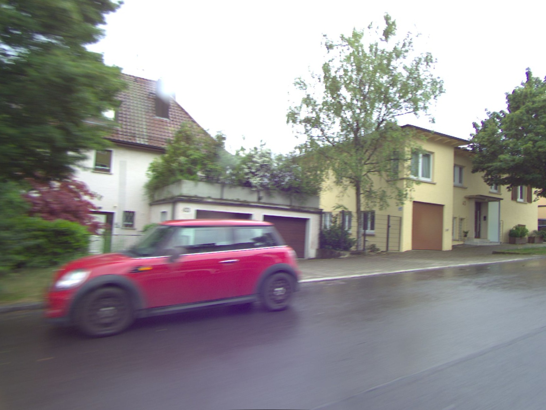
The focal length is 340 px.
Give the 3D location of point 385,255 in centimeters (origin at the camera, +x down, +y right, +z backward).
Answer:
(195, 454, -1364)

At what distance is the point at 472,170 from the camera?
20.5 meters

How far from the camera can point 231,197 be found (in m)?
13.8

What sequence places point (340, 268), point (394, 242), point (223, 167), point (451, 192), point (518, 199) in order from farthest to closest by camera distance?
1. point (518, 199)
2. point (451, 192)
3. point (394, 242)
4. point (223, 167)
5. point (340, 268)

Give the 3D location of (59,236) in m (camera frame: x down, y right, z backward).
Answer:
(0.82, -5.89, -9.22)

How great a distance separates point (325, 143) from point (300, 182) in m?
4.14

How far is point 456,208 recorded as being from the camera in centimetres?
1978

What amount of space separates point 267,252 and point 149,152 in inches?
578

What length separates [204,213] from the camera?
13547 millimetres

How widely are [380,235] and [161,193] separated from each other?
1111cm

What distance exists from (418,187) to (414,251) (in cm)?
360

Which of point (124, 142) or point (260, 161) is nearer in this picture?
point (260, 161)

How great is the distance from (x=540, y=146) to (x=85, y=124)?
55.6 ft

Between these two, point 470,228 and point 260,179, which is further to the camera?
point 470,228

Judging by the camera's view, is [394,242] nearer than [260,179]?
No

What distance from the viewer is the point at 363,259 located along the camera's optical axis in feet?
40.2

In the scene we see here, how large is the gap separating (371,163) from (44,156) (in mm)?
12545

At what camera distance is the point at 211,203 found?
1337 cm

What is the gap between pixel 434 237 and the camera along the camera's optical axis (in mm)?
17454

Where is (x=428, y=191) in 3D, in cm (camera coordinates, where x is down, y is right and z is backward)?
(-65, 793, -1718)

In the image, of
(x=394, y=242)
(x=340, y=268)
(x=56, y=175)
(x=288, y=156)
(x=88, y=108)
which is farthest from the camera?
(x=394, y=242)

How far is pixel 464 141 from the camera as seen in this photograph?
58.8ft

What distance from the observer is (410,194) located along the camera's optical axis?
16515mm
